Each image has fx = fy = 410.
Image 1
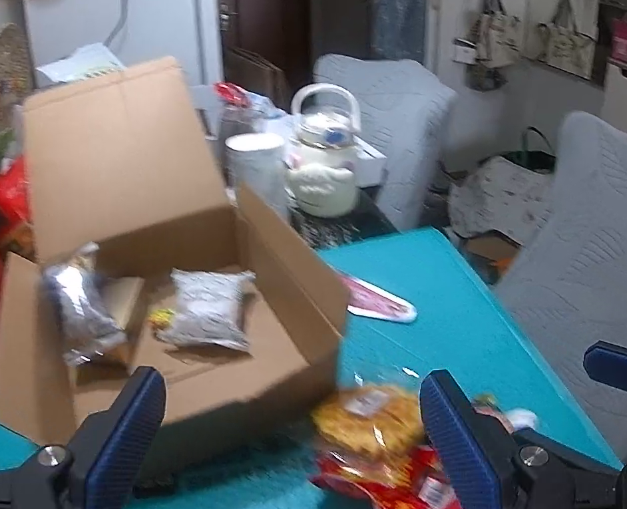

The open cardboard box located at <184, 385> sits 13.9 inches from the camera.
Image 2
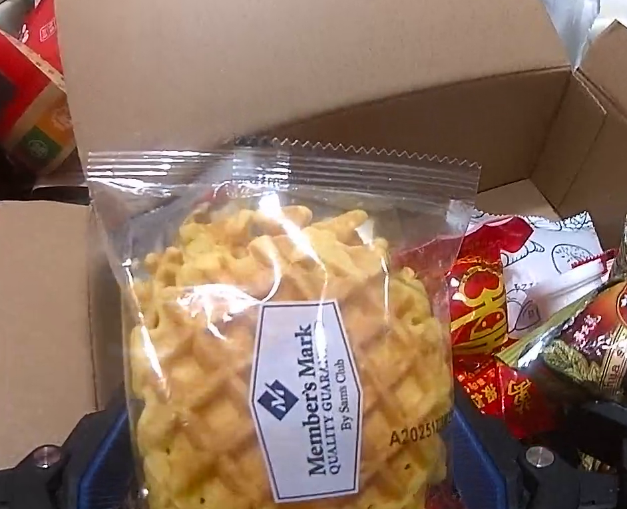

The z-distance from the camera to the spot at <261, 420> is 2.9 inches.
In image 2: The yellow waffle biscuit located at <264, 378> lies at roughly 3.0 inches from the camera.
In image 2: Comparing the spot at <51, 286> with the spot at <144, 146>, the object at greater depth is the spot at <144, 146>.
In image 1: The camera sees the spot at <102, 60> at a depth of 26.8 inches.
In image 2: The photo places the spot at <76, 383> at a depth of 3.8 inches.
